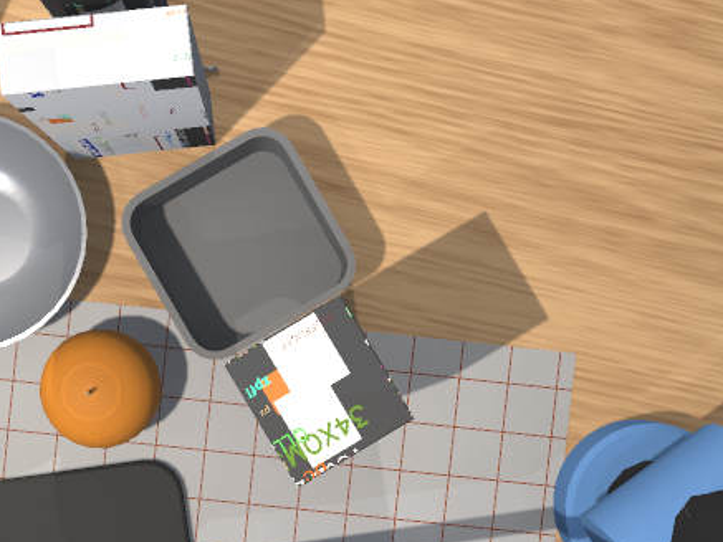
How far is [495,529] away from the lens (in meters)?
0.643

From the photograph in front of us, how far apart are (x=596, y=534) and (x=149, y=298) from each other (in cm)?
33.4

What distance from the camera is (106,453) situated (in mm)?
621

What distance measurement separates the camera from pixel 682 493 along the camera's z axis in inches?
21.06

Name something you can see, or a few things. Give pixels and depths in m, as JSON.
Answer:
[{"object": "box", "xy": [110, 80], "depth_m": 0.465}, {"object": "bin", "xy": [239, 243], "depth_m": 0.636}]

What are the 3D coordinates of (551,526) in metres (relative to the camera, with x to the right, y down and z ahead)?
(0.135, 0.182, 0.647)

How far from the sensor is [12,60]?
0.461m

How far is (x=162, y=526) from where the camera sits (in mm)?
611

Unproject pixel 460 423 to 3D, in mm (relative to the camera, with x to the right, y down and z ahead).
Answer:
(70, 108, 646)

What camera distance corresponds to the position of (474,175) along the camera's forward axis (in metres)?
0.659

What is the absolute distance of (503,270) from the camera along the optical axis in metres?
0.657

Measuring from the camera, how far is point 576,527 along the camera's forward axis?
2.013 feet

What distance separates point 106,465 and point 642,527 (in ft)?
1.152
